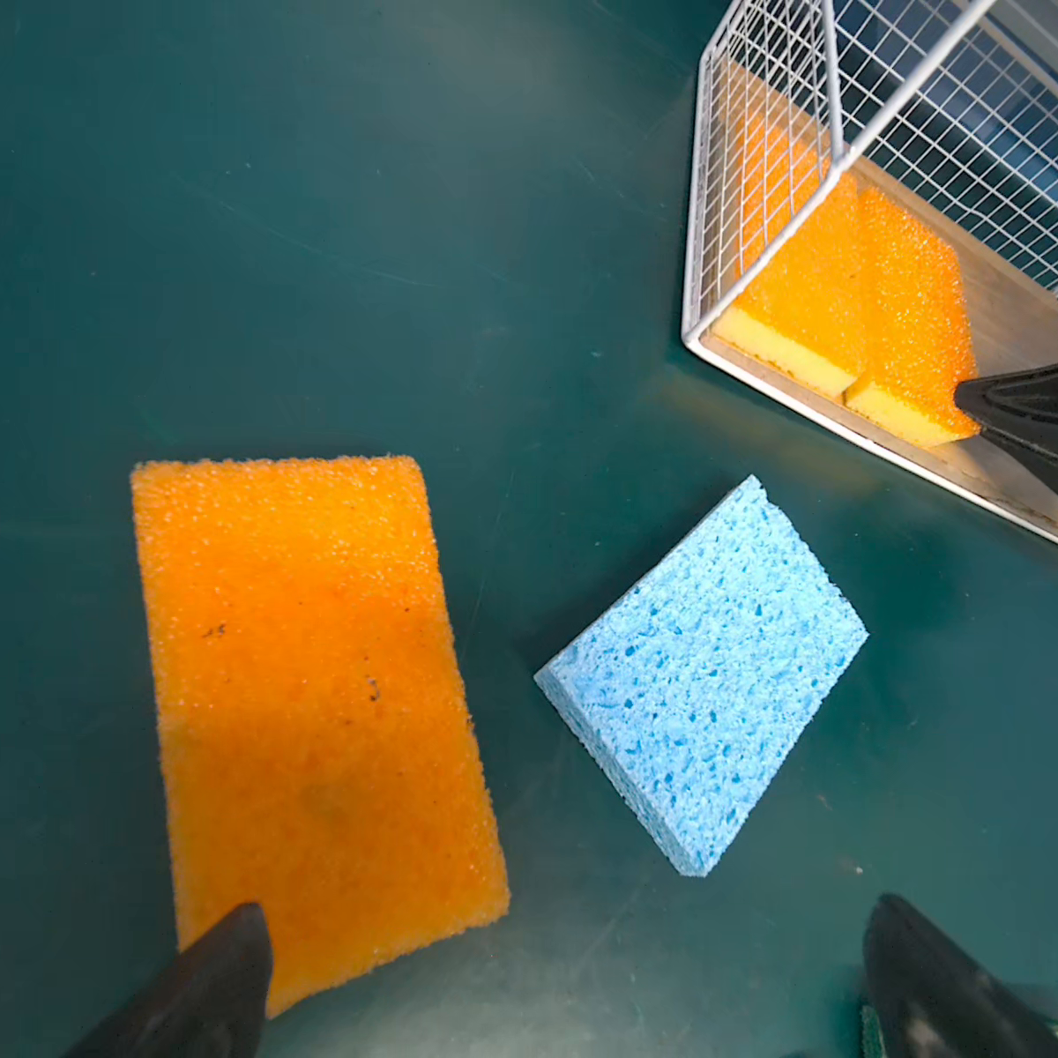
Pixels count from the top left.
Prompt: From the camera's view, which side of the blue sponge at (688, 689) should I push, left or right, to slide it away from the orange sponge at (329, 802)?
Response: left

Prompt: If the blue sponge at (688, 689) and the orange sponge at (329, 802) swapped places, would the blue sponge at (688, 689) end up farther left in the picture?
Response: yes

